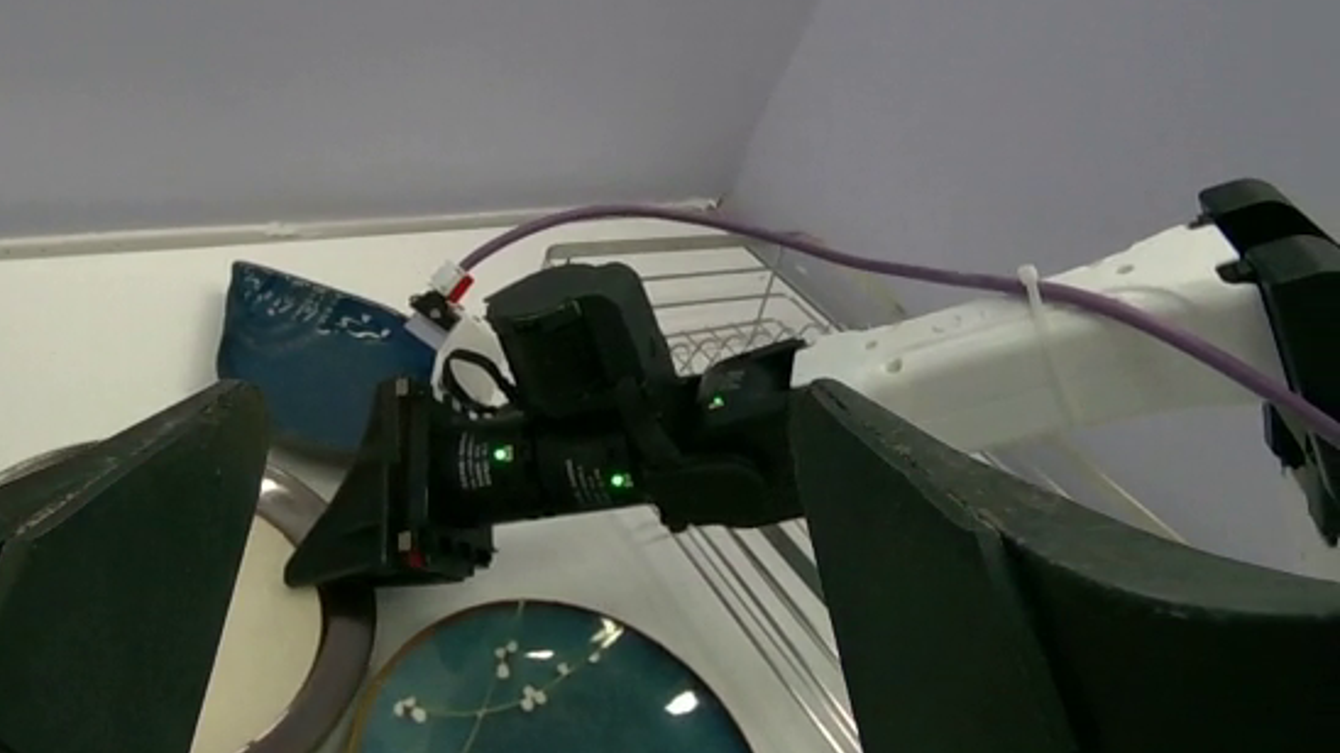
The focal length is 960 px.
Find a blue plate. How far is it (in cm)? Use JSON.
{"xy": [534, 727], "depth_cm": 49.2}
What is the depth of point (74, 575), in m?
0.093
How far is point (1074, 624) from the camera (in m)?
0.068
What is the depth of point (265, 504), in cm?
55.3
